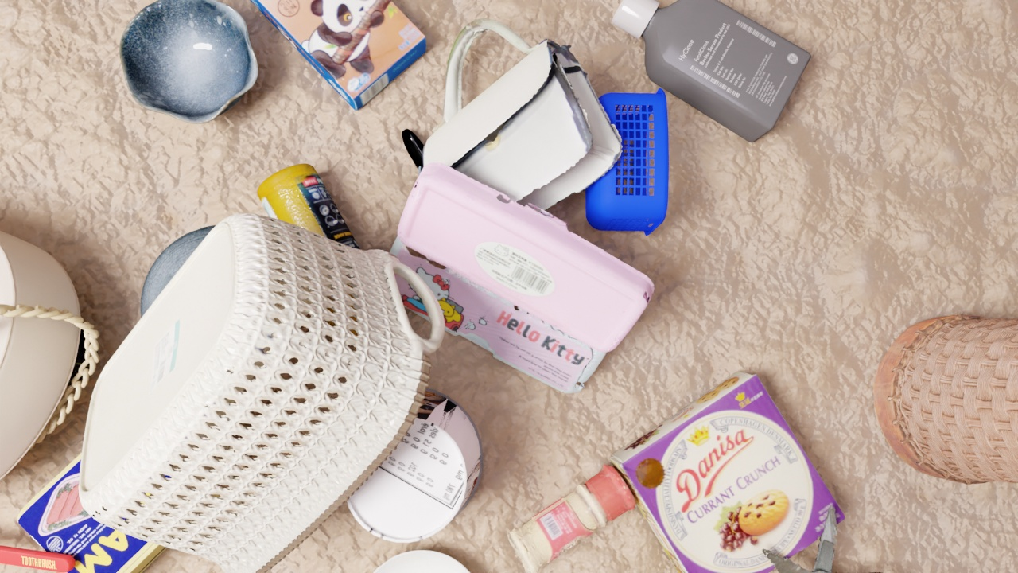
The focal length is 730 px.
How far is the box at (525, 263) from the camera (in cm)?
58.6
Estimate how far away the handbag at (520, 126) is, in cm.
59.8
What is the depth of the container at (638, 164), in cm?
62.7
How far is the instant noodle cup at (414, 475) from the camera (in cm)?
56.7
